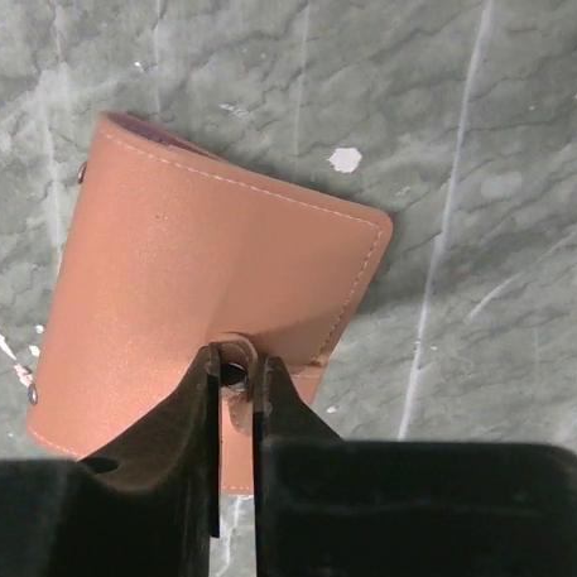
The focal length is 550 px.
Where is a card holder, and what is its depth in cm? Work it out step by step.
Pixel: (210, 284)
Edge pixels: (59, 272), (323, 372)
Apparent size = √((323 − 59)² + (372 − 272)²) = 282 px
True size ≈ 7.9 cm
Depth = focal length × true size ÷ apparent size = 550 × 7.9 ÷ 282 = 15.4 cm
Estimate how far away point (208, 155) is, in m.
0.137
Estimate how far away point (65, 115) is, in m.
0.137
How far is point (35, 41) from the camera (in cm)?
12.9
